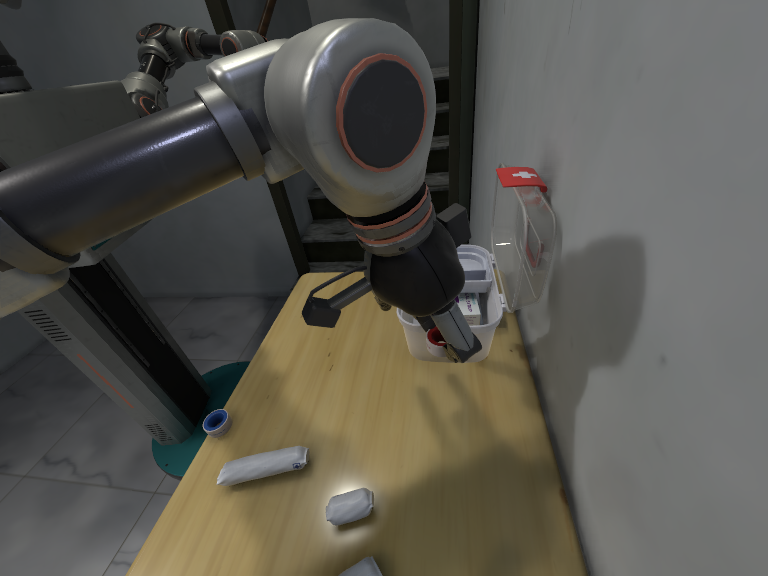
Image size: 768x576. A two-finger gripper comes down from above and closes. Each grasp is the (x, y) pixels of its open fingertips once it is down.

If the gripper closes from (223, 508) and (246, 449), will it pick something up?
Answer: Yes

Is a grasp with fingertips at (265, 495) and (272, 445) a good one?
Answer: Yes

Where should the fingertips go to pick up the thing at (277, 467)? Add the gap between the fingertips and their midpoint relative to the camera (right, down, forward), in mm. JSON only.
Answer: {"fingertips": [[261, 442], [272, 500]], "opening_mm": 75, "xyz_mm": [-141, 218, 383]}

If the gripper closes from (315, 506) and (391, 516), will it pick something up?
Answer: Yes

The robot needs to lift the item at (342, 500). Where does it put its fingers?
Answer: [[349, 487], [355, 536]]

